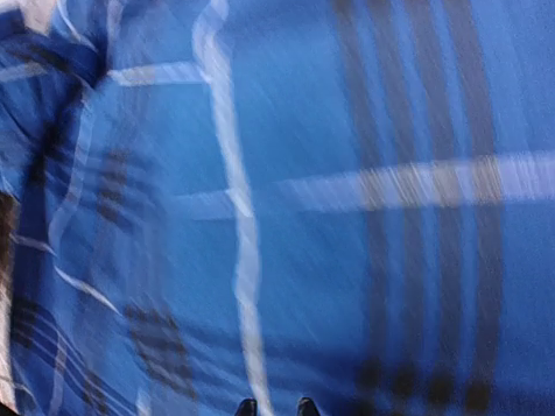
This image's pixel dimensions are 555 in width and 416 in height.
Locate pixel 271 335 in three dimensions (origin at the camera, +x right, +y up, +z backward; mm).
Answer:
(-2, -42, -127)

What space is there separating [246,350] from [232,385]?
0.016 m

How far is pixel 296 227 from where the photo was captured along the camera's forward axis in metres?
0.127

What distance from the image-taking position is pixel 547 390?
7.3cm

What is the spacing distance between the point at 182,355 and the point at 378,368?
86mm

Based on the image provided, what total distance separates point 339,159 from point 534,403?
0.288 feet

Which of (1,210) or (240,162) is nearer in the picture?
(240,162)

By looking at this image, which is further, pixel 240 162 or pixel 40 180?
pixel 40 180

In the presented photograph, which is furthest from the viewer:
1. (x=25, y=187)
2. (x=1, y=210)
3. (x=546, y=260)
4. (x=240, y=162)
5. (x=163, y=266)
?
(x=1, y=210)

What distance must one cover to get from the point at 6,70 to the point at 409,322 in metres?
0.260

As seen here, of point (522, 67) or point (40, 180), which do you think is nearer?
point (522, 67)

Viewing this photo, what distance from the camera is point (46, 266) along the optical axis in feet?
0.830

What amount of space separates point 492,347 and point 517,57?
0.242 ft

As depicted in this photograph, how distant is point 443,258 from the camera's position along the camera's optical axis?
9.6 cm

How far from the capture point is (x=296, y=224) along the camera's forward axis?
0.418 ft

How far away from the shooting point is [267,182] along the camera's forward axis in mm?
137

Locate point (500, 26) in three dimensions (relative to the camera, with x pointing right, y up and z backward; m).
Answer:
(0.060, 0.049, -0.089)

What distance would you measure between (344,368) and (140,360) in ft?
0.360

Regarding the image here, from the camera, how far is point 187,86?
6.73 inches

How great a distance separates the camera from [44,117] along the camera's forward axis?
0.772 ft

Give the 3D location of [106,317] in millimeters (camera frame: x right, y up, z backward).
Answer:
(-91, -59, -195)

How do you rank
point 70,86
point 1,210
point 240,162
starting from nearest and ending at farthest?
point 240,162 < point 70,86 < point 1,210

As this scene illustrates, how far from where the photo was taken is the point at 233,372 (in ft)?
0.440
